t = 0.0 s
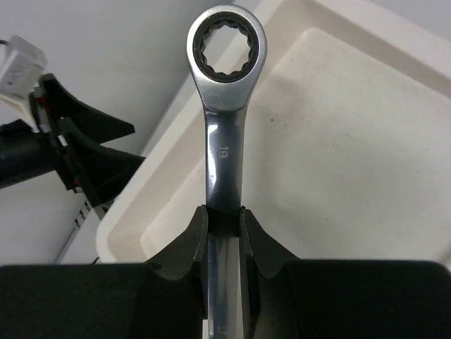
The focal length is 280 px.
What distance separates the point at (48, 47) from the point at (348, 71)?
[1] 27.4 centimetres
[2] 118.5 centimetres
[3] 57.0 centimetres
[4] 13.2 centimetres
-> 3
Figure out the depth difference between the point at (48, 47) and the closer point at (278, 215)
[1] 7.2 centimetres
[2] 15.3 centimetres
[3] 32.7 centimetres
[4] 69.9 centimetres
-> 3
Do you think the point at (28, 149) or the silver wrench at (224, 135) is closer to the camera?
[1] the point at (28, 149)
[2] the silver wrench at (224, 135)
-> 2
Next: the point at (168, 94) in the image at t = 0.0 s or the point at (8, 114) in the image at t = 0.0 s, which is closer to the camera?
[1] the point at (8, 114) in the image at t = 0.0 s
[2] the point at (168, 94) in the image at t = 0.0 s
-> 1
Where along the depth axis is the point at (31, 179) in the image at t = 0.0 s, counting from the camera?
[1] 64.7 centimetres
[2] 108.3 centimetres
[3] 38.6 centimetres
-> 1
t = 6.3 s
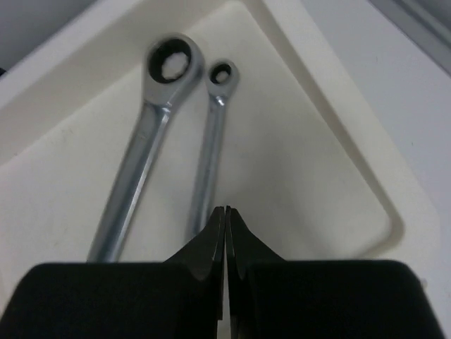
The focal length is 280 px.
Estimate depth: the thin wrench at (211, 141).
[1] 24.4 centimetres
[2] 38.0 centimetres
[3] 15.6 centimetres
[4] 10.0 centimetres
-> 3
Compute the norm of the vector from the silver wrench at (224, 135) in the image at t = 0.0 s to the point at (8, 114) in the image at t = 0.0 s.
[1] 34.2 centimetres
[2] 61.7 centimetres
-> 2
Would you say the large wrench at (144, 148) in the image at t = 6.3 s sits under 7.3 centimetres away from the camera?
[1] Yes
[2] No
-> 2
